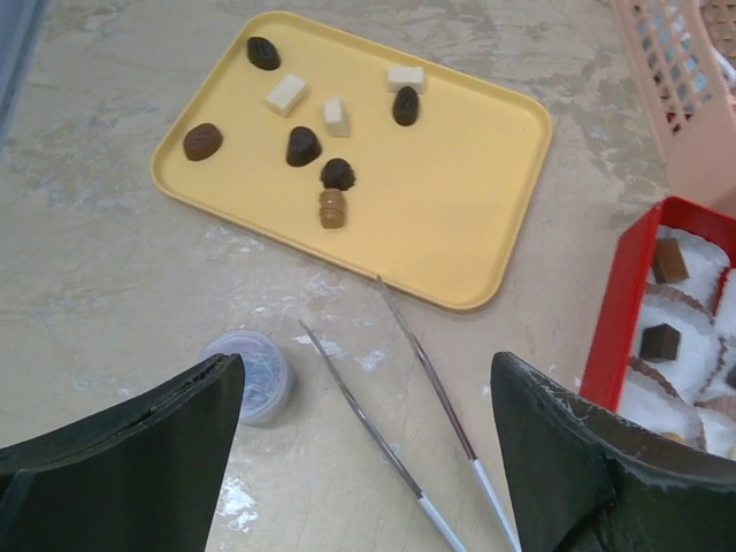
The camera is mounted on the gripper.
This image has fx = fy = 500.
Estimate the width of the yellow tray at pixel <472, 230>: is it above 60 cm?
no
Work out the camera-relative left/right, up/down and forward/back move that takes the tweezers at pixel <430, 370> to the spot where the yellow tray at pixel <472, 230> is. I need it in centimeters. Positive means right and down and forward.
[3.8, -10.9, 4.3]
